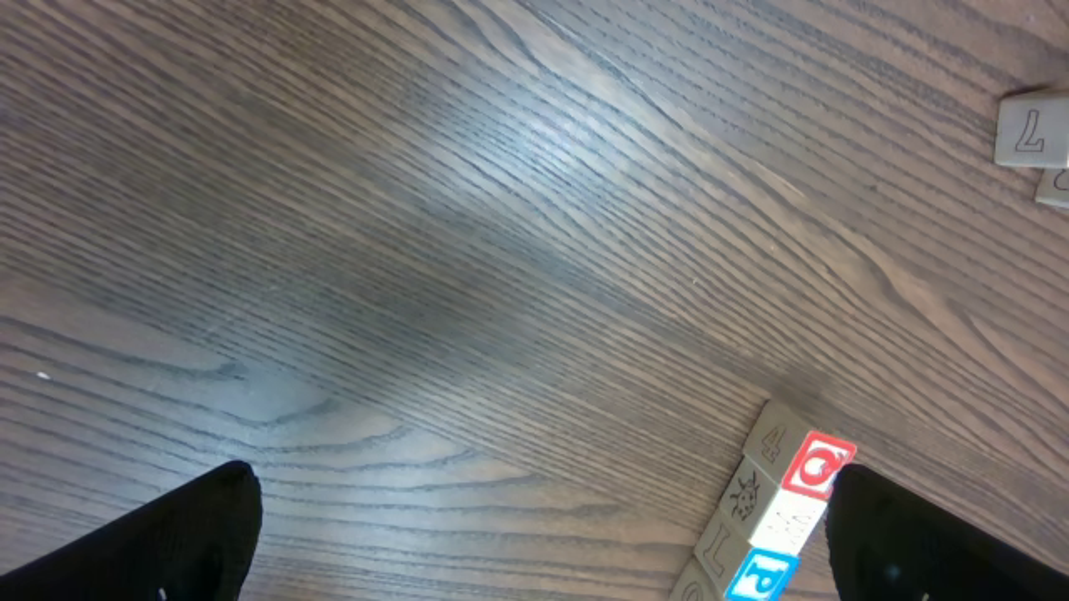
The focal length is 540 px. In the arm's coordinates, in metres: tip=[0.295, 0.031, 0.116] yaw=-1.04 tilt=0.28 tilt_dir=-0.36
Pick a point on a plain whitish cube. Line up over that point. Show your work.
Plain whitish cube: pixel (770, 515)
Spot straight below the gripper: (464, 300)
Gap right in the image: about 0.131 m
Gap up in the image: about -0.099 m
Image right, in the arm's axes = (cos(yaw), sin(yaw)) = (cos(-1.04), sin(-1.04)) = (0.506, -0.862)
Image up, in the arm's axes = (-sin(yaw), cos(yaw)) = (0.862, 0.506)
Move = gap right * image right + gap up * image up = 0.131 * (0.506, -0.862) + (-0.099) * (0.862, 0.506) = (-0.019, -0.163) m
Target = tip + move = (0.295, 0.031) + (-0.019, -0.163) = (0.276, -0.132) m
Length of the move = sqrt((-0.019)^2 + (-0.163)^2) = 0.164 m
Already lined up (within 0.02 m)? 0.164 >= 0.02, so no
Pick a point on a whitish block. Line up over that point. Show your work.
Whitish block: pixel (1033, 114)
Spot straight below the gripper: (464, 300)
Gap right in the image: about 0.241 m
Gap up in the image: about 0.074 m
Image right, in the arm's axes = (cos(yaw), sin(yaw)) = (cos(-1.04), sin(-1.04)) = (0.506, -0.862)
Image up, in the arm's axes = (-sin(yaw), cos(yaw)) = (0.862, 0.506)
Move = gap right * image right + gap up * image up = 0.241 * (0.506, -0.862) + 0.074 * (0.862, 0.506) = (0.186, -0.170) m
Target = tip + move = (0.295, 0.031) + (0.186, -0.170) = (0.481, -0.139) m
Length of the move = sqrt(0.186^2 + (-0.170)^2) = 0.252 m
Already lined up (within 0.02 m)? 0.252 >= 0.02, so no
